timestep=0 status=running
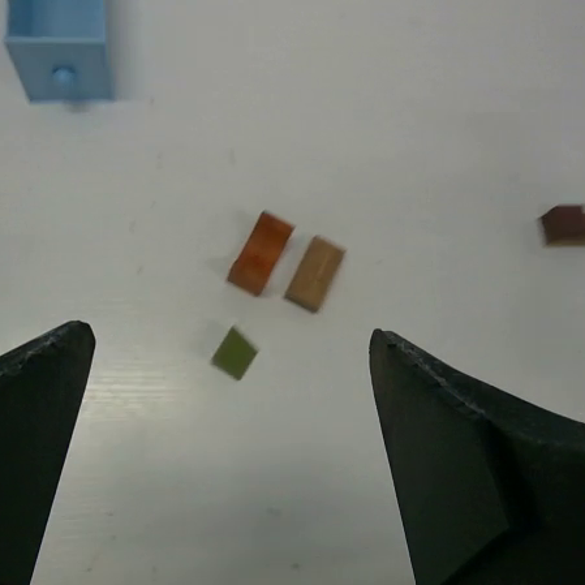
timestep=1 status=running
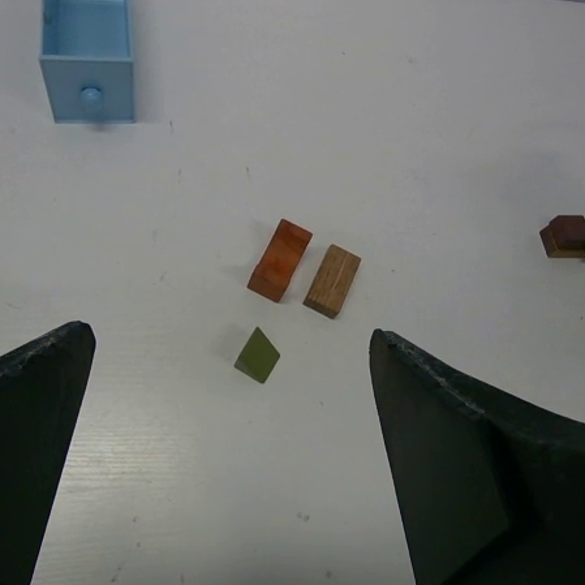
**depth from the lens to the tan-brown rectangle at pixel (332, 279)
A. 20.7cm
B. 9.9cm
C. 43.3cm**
C.

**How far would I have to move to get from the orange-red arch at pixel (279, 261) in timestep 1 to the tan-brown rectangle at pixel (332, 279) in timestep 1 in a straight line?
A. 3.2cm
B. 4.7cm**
B.

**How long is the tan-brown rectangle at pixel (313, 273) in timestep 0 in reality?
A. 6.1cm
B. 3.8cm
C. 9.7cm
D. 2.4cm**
A.

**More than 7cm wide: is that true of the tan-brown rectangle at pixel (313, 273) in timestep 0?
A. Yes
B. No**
B.

